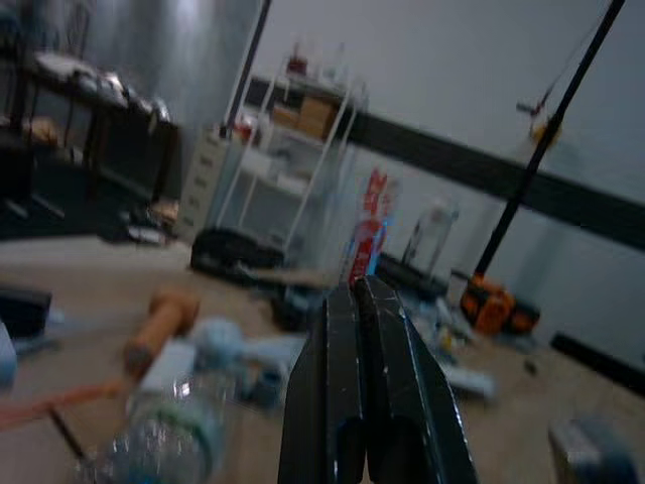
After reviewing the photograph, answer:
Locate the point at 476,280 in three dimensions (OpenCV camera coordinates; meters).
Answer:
(0.352, 0.095, 0.988)

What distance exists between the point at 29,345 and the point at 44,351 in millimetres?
14

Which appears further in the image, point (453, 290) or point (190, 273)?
point (453, 290)

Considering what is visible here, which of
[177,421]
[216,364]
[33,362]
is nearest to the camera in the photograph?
[177,421]

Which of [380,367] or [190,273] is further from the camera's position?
[190,273]

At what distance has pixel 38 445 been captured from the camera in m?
0.27

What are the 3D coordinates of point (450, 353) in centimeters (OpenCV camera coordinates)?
(20.8, 19.2, 70.5)

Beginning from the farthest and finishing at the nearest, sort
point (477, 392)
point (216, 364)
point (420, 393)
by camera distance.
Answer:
point (477, 392), point (216, 364), point (420, 393)

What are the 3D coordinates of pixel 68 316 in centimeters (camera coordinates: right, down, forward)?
(-26.0, 7.5, 40.7)

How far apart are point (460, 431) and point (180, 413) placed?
0.24 meters

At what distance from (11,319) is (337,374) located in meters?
0.39

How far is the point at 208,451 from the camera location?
260mm

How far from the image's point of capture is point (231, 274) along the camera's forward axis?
647 mm

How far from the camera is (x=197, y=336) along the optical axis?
41.9 centimetres

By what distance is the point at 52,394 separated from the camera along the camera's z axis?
311 mm

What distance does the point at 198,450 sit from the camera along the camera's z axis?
25.1 cm

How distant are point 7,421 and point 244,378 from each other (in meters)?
0.18

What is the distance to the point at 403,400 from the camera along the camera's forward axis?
65mm

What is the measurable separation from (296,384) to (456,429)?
0.093 feet

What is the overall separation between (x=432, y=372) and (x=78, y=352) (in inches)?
15.27

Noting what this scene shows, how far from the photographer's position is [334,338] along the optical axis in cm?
7.7

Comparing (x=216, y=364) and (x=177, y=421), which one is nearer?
(x=177, y=421)

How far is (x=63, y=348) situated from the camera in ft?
1.19
